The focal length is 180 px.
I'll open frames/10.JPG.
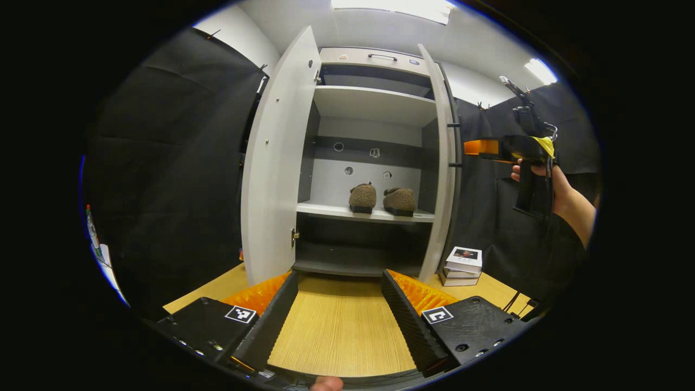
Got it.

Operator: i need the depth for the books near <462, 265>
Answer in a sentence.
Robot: The books near <462, 265> sit 514 mm from the camera.
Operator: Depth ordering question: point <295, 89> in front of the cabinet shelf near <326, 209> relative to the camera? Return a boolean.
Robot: True
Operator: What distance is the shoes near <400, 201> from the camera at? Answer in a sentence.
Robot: From where the picture was taken, the shoes near <400, 201> are about 469 mm away.
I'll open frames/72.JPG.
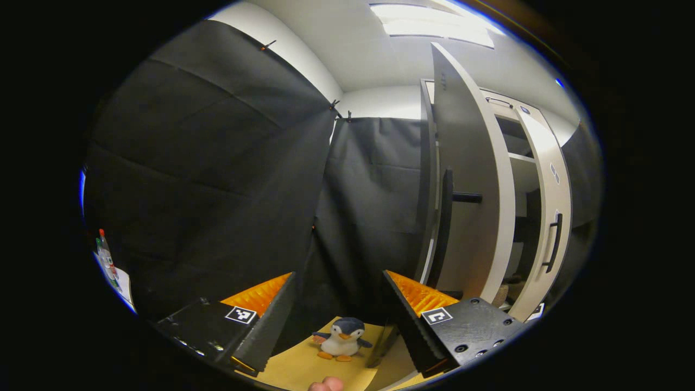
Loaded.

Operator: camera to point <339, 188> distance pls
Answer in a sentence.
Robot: Point <339, 188> appears at a camera distance of 968 mm.
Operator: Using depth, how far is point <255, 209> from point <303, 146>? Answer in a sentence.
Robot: Between point <255, 209> and point <303, 146>, the distance is 437 mm.
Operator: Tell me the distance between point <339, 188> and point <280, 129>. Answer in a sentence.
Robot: Going straight from point <339, 188> to point <280, 129> covers 476 mm.
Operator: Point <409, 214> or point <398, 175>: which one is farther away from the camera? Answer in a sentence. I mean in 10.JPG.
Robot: Ranking point <409, 214> and point <398, 175> by depth, the farther comes out as point <398, 175>.
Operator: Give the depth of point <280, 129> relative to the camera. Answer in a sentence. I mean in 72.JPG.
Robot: Point <280, 129> is at a depth of 678 mm.
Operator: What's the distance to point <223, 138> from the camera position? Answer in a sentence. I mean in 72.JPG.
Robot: Measured from the camera, point <223, 138> is 441 mm away.
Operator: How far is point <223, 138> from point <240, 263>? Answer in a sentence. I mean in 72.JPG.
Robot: The segment joining point <223, 138> and point <240, 263> has a length of 504 mm.
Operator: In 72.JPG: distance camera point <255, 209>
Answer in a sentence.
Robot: Measured from the camera, point <255, 209> is 588 mm away.
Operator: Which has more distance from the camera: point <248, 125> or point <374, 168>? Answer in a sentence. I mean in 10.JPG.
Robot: Comparing point <248, 125> and point <374, 168>, the more distant object is point <248, 125>.
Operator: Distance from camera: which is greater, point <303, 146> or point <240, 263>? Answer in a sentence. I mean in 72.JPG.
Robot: Checking point <303, 146> against point <240, 263>, the farther from the camera turns out to be point <303, 146>.
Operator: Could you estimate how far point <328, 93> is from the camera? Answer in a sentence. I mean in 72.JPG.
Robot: From the lens, point <328, 93> is about 1743 mm away.
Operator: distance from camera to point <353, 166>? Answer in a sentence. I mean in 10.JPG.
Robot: The image puts point <353, 166> at a depth of 758 mm.
